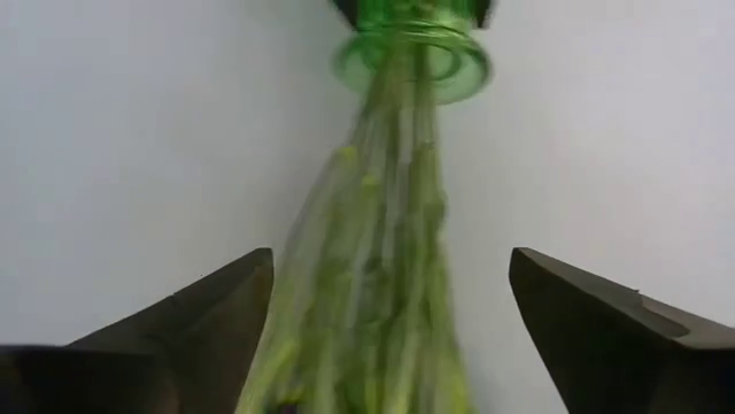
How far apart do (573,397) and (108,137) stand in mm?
233

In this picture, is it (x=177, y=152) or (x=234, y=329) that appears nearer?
(x=234, y=329)

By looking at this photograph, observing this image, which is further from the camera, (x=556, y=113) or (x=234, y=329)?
(x=556, y=113)

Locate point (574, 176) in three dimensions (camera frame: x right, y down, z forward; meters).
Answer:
(0.107, -0.014, 0.191)

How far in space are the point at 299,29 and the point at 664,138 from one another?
191 millimetres

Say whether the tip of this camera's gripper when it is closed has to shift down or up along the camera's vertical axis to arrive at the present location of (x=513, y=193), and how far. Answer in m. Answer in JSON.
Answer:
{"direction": "up", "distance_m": 0.024}

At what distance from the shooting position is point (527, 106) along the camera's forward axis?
187 mm

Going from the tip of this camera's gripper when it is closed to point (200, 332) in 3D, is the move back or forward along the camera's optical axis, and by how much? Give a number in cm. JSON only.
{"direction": "back", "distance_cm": 4.4}

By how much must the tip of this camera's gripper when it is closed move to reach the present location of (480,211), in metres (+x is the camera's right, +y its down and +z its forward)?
(0.050, -0.015, 0.087)

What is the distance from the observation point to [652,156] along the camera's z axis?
0.188 m

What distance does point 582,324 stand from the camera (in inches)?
3.10

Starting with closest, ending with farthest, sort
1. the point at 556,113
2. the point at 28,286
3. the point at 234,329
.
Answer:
the point at 234,329 → the point at 556,113 → the point at 28,286

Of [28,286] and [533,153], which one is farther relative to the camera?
[28,286]

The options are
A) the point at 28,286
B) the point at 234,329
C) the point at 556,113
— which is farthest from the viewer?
the point at 28,286

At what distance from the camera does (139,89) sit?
0.196 meters

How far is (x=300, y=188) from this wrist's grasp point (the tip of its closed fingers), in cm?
10.4

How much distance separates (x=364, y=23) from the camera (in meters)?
0.115

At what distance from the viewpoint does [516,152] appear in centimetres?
19.1

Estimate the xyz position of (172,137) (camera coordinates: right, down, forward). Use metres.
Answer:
(-0.103, -0.035, 0.199)

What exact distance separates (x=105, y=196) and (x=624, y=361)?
0.782 feet

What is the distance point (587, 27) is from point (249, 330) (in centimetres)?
20.1

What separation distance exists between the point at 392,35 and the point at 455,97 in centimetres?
3.6

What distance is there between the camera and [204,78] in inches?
7.61

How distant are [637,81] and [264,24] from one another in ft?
0.616

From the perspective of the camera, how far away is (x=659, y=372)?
0.061 meters

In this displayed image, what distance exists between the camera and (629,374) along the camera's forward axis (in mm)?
67

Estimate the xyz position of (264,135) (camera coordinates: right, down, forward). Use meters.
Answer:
(-0.053, -0.036, 0.196)
